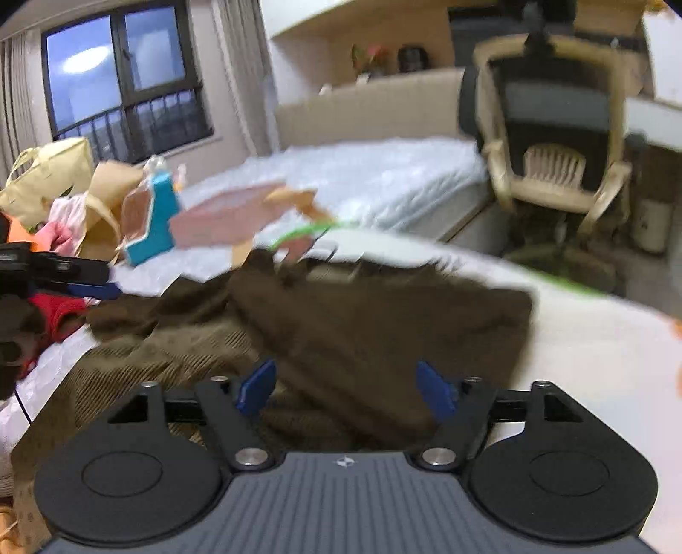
which one closer to camera, the surface at [235, 155] or the surface at [439, 89]?
The surface at [439, 89].
Compute the depth of the surface at [617, 254] in camera coordinates.
103 cm.
distance from camera to the surface at [184, 70]?
207 cm.
Tell me the distance between the camera and the surface at [280, 167].
129 cm.
the surface at [372, 67] vs the surface at [437, 269], which is further away
The surface at [372, 67].
